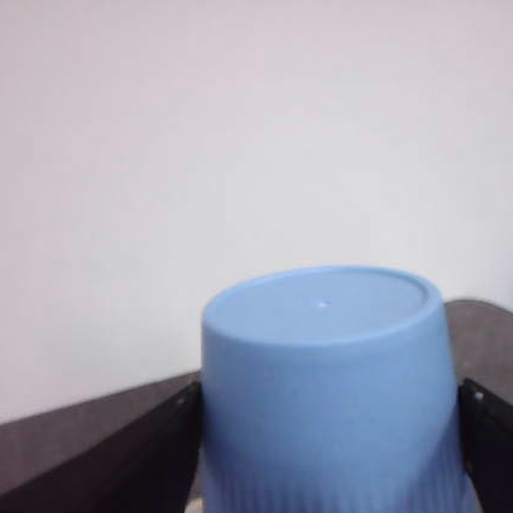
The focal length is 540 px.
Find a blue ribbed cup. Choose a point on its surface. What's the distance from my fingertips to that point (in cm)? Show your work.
Where the fingertips would meet: at (330, 399), depth ≈ 13.3 cm
Blue ribbed cup: at (329, 421), depth ≈ 10.5 cm
Forward = object depth - fingertip depth = 10.5 - 13.3 = -2.8 cm
Right of the fingertips ≈ 0.0 cm
Down from the fingertips ≈ -0.1 cm
Total distance = √(forward² + right² + down²) = √((-2.8)² + 0.0² + (-0.1)²) = 2.8 cm
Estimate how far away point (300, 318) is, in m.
0.114
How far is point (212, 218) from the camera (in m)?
0.646
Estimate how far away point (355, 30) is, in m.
0.655
